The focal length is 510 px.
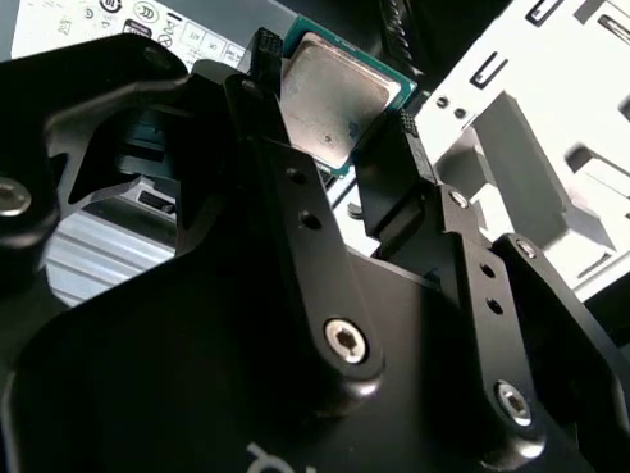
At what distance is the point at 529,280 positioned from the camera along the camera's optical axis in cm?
12.2

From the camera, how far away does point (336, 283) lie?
0.253 ft

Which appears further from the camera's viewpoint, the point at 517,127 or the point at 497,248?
the point at 517,127

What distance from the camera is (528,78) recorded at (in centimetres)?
32.4

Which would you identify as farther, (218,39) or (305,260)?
(218,39)

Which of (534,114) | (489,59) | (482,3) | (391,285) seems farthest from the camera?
(534,114)

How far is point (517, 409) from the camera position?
0.08m

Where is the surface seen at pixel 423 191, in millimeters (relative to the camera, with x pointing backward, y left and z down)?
(-132, -28, -12)

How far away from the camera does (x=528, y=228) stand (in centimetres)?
25.2

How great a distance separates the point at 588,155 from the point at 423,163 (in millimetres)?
272

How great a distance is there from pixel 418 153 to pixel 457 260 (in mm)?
45

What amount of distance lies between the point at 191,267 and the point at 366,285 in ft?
0.10

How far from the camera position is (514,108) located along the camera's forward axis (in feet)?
1.04

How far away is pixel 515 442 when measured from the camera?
7.3cm

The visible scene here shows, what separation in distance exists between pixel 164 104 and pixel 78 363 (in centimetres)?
6.2

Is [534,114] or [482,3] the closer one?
[482,3]

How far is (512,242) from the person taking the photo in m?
0.13

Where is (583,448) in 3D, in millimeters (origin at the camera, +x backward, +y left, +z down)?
(-98, -50, 40)

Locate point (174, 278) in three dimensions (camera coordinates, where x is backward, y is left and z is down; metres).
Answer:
(-0.074, 0.020, 0.006)

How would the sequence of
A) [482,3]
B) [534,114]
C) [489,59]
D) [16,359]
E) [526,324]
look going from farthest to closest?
1. [534,114]
2. [482,3]
3. [489,59]
4. [526,324]
5. [16,359]

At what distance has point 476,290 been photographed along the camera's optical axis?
0.10m

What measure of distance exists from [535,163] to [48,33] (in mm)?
237

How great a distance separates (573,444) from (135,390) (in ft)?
0.24
